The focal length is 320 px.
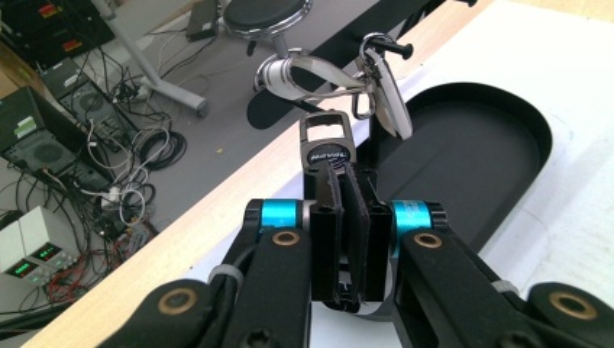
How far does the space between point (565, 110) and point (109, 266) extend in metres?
1.317

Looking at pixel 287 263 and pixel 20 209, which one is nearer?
pixel 287 263

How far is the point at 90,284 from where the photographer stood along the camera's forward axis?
1.083 metres

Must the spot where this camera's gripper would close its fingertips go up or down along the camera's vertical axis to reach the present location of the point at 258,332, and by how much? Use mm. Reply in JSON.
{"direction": "down", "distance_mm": 17}

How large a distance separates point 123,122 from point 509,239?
154.3cm

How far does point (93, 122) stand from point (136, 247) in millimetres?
600

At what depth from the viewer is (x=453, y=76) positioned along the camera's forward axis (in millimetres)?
418

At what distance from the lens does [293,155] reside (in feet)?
1.352

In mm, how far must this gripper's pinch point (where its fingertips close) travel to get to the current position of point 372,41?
127

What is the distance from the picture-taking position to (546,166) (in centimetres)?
32.0

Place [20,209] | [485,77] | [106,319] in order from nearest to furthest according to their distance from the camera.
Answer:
[106,319]
[485,77]
[20,209]

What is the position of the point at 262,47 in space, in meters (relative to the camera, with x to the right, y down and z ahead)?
(-0.244, -0.696, 1.722)

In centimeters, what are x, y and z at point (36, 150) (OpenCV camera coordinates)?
(-97.1, -8.6, 112.0)

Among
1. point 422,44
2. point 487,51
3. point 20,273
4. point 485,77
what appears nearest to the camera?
point 485,77

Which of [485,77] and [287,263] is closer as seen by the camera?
[287,263]

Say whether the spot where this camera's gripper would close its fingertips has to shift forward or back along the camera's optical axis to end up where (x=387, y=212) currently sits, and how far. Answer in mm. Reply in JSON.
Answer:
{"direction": "back", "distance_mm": 32}

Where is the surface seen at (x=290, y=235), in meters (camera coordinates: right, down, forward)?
(-0.004, 0.014, 0.073)

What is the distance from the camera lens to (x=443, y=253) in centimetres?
6.7

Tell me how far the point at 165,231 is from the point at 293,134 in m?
0.207

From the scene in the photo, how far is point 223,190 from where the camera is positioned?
40.8 cm

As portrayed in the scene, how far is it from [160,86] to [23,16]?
3.563ft

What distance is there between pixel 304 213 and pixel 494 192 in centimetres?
29.7

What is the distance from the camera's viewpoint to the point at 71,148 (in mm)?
1205

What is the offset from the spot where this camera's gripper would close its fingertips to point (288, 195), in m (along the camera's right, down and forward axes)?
(-0.031, 0.017, 0.251)

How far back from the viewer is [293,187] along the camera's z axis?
36.9 cm

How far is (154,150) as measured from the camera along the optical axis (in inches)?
55.18
